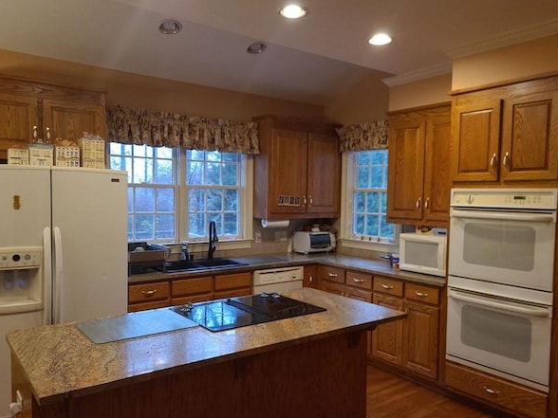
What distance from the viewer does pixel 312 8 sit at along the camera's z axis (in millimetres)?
2409

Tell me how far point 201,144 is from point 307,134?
3.71 feet

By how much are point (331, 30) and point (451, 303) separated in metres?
2.07

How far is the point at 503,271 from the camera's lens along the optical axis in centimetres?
283

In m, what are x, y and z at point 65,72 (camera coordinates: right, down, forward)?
(-1.71, -1.09, 3.50)

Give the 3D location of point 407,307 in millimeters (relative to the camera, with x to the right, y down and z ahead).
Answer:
(1038, 797, 3499)

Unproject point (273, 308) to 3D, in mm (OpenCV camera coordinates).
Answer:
(-28, 527, 2300)

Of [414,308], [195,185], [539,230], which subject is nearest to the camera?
[539,230]

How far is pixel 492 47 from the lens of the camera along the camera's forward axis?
2915 millimetres

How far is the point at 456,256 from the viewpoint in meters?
3.10

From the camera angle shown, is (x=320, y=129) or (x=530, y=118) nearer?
(x=530, y=118)

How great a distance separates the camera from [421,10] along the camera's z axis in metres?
2.45

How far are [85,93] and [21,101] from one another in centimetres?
43

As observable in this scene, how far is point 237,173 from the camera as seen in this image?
15.0ft

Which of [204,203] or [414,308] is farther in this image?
[204,203]

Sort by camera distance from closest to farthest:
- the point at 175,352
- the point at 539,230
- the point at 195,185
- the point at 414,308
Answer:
1. the point at 175,352
2. the point at 539,230
3. the point at 414,308
4. the point at 195,185

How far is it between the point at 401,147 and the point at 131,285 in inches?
99.3

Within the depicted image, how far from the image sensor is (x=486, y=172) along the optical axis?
9.63 ft

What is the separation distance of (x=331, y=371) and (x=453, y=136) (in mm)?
1904

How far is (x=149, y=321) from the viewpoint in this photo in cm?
203

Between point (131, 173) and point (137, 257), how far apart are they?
878mm

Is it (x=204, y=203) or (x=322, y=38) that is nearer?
(x=322, y=38)

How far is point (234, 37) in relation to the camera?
3655 millimetres
